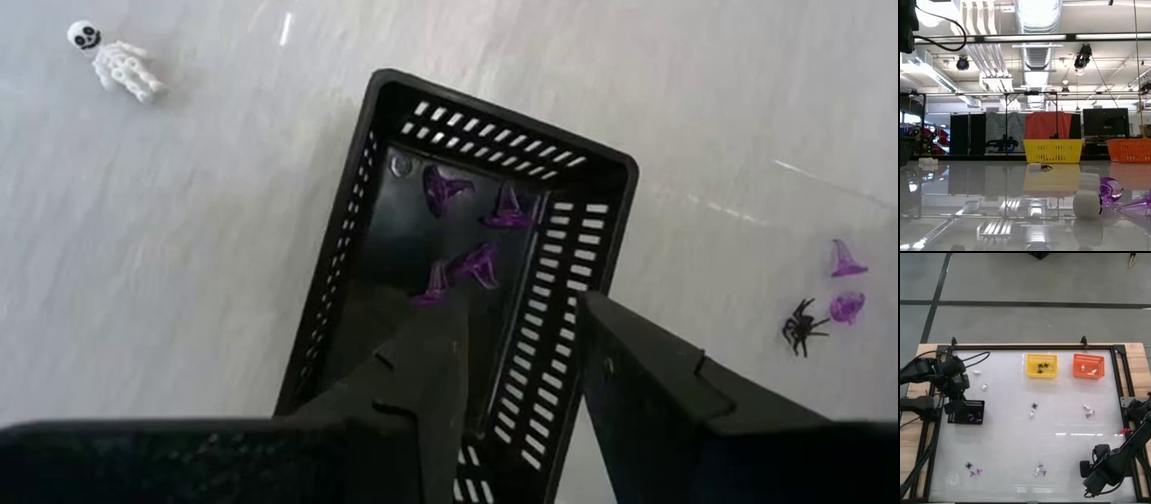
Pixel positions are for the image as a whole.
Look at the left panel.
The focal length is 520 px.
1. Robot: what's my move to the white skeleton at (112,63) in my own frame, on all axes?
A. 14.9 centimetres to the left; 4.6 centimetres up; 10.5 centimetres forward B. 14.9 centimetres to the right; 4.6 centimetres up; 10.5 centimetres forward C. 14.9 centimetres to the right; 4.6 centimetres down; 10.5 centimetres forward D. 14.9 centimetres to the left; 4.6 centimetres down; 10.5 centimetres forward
A
